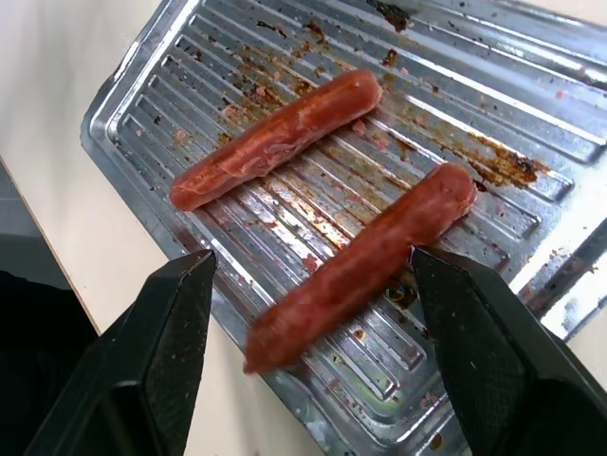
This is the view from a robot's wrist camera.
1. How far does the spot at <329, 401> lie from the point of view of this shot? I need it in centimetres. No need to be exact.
12 cm
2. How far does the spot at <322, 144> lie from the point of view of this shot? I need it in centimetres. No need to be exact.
15 cm
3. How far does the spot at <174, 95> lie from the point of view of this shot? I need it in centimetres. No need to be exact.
20 cm
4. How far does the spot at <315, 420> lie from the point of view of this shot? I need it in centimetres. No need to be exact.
11 cm
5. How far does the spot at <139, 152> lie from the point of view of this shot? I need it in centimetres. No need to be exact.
20 cm
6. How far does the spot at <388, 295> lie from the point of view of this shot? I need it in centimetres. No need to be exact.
12 cm
